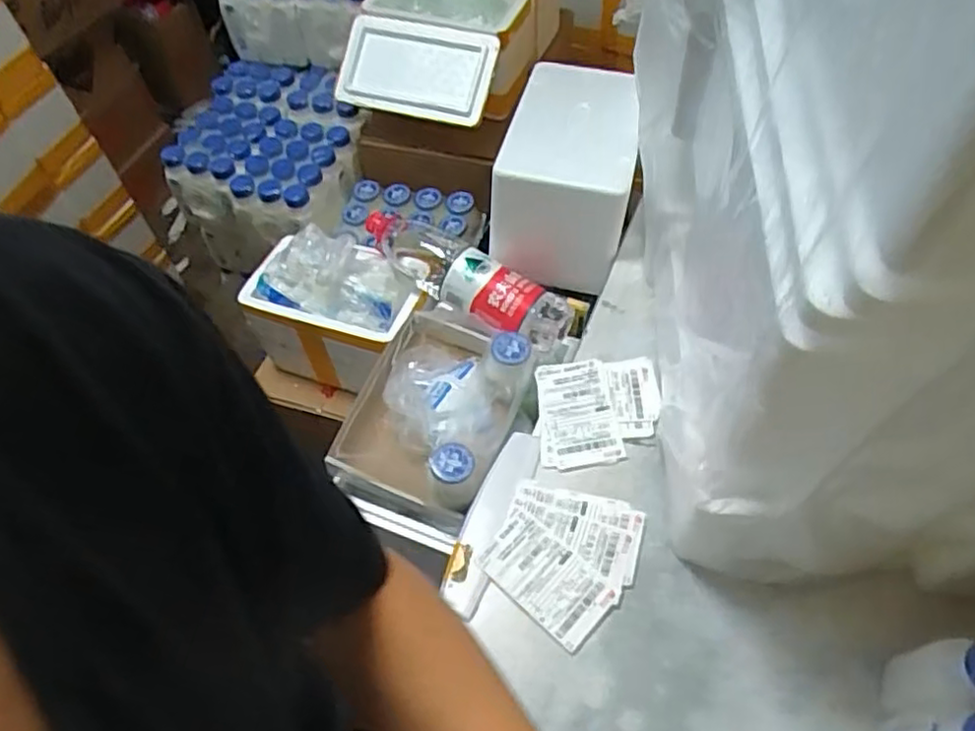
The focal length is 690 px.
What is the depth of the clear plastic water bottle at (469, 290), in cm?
95.1
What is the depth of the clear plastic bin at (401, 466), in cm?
85.3
